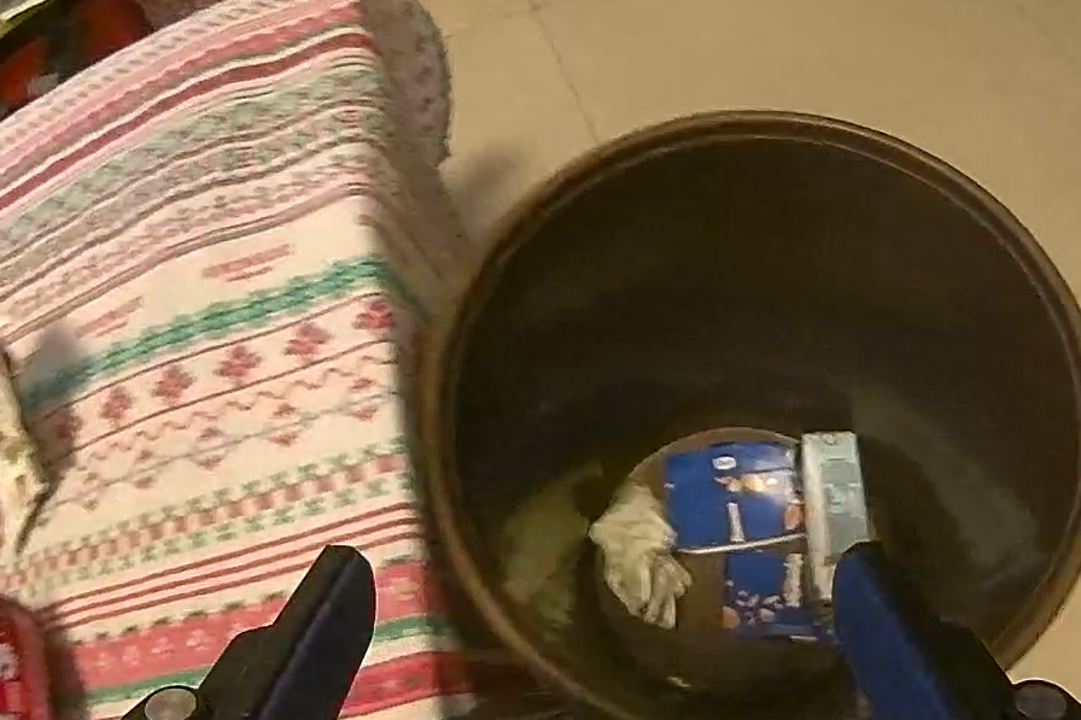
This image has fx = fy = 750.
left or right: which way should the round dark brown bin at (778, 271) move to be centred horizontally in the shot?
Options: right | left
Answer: left
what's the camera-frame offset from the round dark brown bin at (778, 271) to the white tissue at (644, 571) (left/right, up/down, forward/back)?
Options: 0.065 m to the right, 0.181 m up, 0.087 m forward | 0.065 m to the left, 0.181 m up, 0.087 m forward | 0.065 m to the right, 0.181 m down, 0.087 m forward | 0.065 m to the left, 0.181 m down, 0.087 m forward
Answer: 0.065 m to the left, 0.181 m down, 0.087 m forward
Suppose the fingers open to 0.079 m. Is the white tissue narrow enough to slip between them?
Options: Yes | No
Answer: Yes
